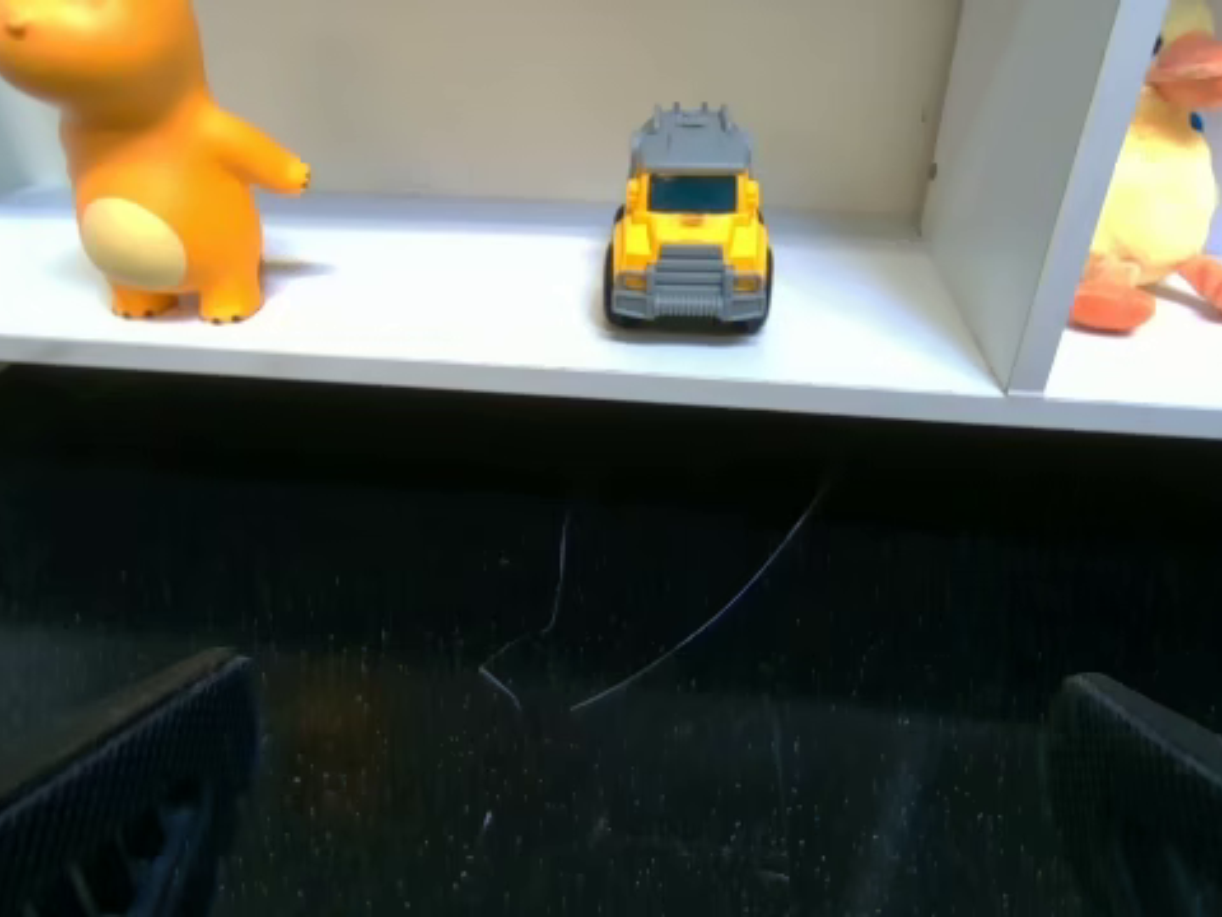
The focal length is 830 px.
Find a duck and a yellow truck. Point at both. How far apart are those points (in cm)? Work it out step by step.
Duck: at (1177, 177), depth: about 32.0 cm
Yellow truck: at (688, 227), depth: about 29.0 cm
Offset across the image: about 19.7 cm
Depth offset = 32.0 - 29.0 = 3.0 cm
Straight-line distance = sqrt(offset across the image^2 + depth offset^2) = sqrt(19.7^2 + 3.0^2) = 19.9 cm
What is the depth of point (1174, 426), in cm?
28.1
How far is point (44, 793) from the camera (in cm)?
6.7
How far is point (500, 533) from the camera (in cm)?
36.6
